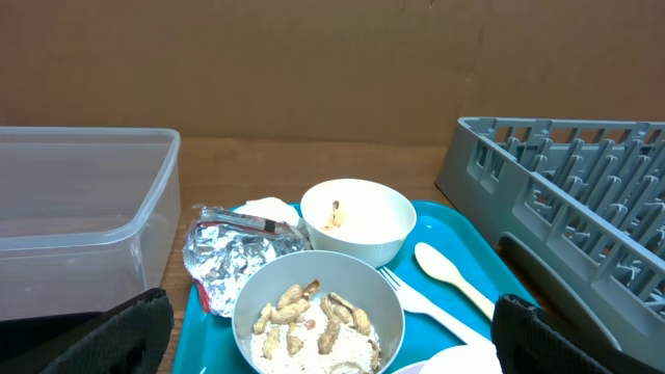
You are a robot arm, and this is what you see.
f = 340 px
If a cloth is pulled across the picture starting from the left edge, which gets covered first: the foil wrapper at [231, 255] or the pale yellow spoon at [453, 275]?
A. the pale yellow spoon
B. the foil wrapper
B.
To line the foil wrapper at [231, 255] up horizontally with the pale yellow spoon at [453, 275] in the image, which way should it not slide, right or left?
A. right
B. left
B.
